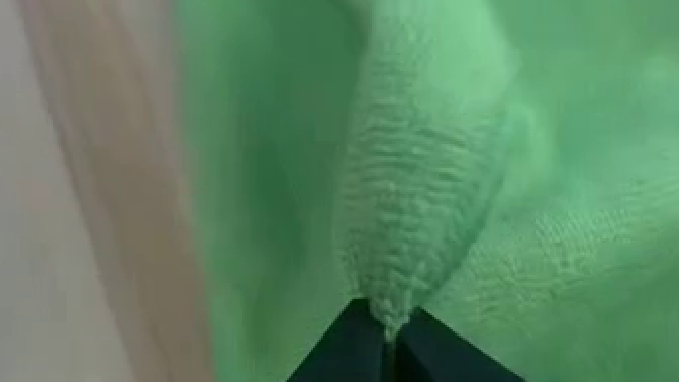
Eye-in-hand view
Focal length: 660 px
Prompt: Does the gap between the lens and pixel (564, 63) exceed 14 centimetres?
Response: Yes.

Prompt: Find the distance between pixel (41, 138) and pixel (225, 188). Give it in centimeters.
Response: 6.9 centimetres.

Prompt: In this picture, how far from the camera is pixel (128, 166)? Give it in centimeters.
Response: 20.6 centimetres.

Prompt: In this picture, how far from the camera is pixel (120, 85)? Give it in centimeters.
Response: 21.1 centimetres.

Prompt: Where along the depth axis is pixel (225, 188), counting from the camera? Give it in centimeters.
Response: 19.2 centimetres.

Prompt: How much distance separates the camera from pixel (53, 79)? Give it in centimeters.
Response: 21.6 centimetres.

